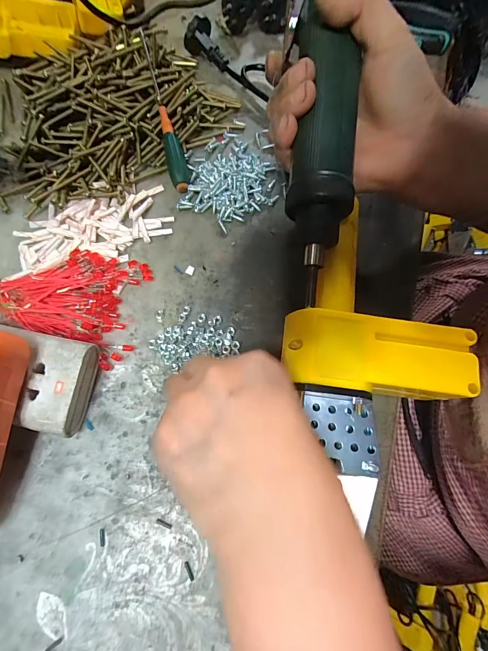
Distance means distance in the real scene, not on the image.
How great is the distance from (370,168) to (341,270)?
0.072 m

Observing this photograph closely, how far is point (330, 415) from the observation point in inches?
7.75

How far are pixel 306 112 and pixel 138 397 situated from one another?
8.56 inches

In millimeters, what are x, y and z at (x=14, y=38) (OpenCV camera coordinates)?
(-220, -273, 298)

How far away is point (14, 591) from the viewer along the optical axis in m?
0.180

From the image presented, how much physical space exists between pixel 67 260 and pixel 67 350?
0.288 feet

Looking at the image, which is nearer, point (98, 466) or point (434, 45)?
point (98, 466)

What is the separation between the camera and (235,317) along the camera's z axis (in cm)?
24.9

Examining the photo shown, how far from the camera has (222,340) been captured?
0.780 feet

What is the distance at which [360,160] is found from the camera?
0.725ft

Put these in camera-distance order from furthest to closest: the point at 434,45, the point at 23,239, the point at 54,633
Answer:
the point at 434,45
the point at 23,239
the point at 54,633

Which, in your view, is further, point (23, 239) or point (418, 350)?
point (23, 239)

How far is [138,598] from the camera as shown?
0.600 ft

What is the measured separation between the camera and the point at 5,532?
7.50 inches

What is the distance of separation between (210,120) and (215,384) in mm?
283

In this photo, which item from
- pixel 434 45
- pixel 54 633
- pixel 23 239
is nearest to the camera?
pixel 54 633

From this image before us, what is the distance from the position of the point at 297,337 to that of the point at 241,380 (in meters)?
0.071

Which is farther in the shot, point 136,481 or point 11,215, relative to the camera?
point 11,215

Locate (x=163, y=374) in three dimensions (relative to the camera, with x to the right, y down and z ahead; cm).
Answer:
(-6.1, 3.8, 23.1)

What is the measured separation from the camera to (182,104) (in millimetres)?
296

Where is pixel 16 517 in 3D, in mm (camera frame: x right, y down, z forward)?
(-149, 127, 194)

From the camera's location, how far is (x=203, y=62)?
0.337 m

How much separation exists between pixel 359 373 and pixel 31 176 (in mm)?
320
